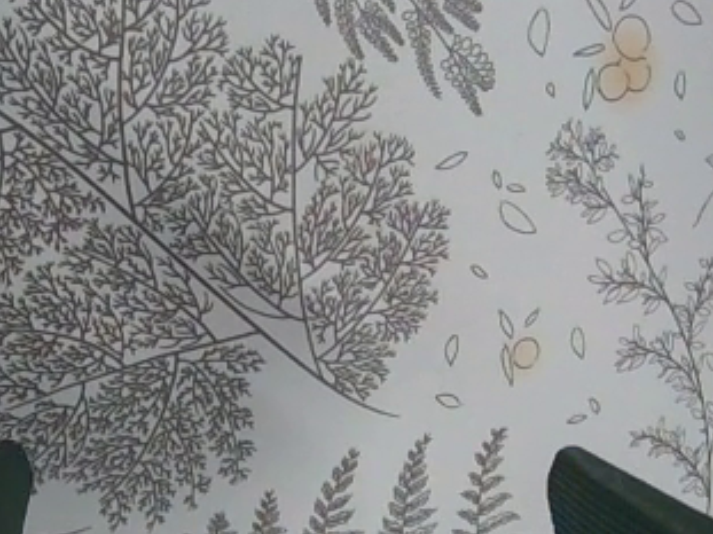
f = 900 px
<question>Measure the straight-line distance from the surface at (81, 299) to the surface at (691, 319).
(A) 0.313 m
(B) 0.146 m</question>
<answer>B</answer>
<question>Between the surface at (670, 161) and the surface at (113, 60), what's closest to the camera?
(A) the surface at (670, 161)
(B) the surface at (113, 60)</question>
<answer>B</answer>
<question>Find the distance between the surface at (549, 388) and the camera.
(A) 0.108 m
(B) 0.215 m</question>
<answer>B</answer>
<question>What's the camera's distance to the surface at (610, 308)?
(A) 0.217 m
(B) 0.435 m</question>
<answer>A</answer>
